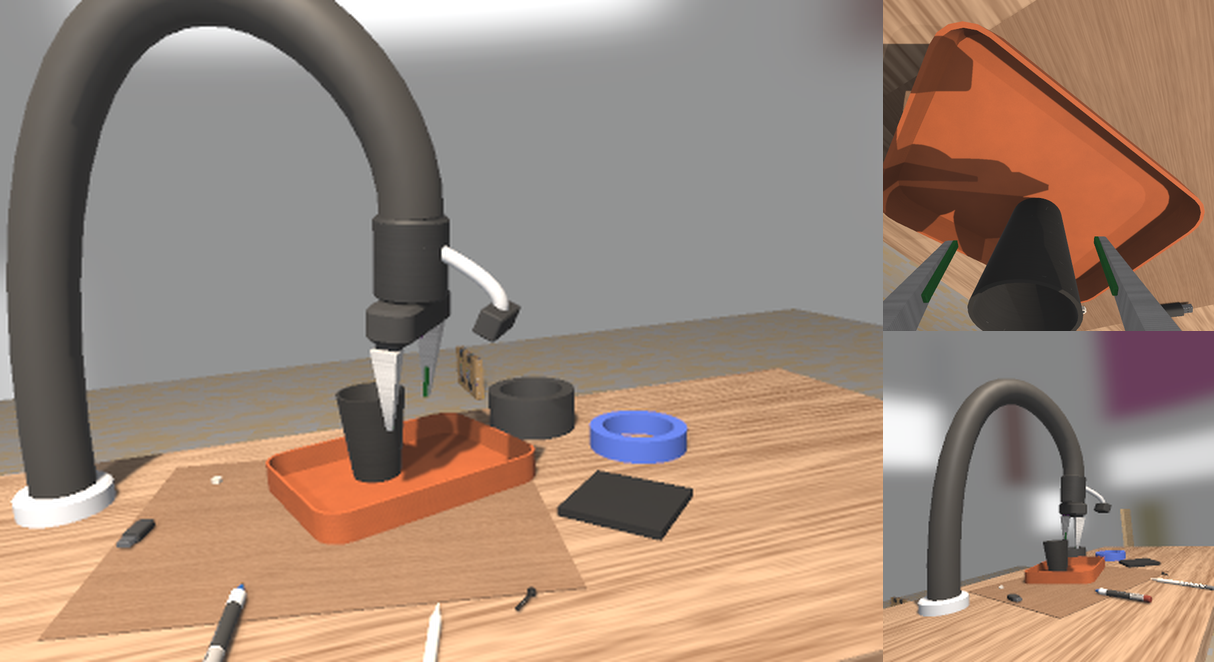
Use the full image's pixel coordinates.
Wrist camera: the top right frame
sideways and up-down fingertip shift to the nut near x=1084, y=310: right 6.5 cm, down 19.1 cm
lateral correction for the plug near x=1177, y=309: right
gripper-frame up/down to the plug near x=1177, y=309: down 17.7 cm
